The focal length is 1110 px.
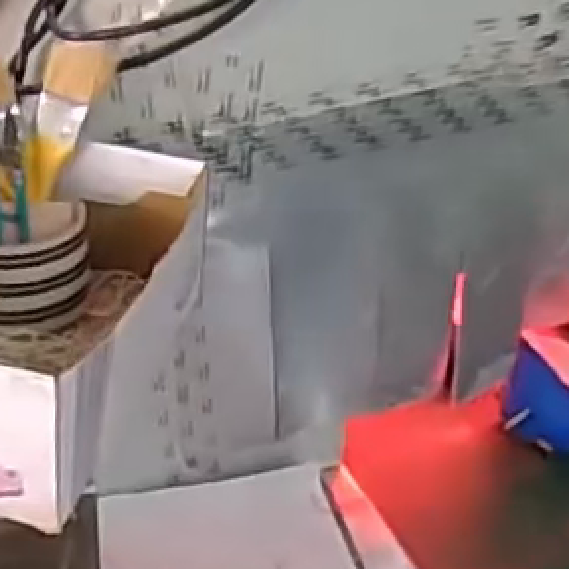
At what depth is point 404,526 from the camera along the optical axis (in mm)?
933

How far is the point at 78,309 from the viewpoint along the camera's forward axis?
0.648 m

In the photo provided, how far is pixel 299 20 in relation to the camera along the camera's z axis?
0.707m

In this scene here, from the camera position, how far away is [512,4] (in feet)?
2.527

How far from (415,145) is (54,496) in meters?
0.411

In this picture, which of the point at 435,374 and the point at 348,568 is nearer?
the point at 348,568

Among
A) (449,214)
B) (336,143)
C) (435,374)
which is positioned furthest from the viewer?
(435,374)

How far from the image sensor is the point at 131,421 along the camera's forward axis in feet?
2.742

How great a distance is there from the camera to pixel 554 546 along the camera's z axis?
935 millimetres

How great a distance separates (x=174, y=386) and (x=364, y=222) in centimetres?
18.6

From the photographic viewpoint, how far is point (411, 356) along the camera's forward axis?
2.999ft

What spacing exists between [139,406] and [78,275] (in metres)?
0.213

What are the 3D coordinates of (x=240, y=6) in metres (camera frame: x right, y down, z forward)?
(-0.027, -0.171, 0.683)

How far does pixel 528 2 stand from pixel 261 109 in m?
0.202

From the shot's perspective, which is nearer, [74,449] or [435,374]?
[74,449]

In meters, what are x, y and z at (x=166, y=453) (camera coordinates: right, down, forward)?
(-0.092, 0.132, 0.861)

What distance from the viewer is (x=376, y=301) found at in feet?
2.842

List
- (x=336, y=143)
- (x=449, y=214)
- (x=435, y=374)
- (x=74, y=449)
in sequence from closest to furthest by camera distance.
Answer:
(x=74, y=449), (x=336, y=143), (x=449, y=214), (x=435, y=374)

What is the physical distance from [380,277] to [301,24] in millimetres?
224

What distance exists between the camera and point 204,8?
0.672 m

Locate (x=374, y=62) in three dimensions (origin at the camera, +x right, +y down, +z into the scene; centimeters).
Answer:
(5.9, -14.8, 74.8)

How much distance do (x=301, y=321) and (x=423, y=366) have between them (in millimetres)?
138

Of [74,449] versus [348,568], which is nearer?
[74,449]
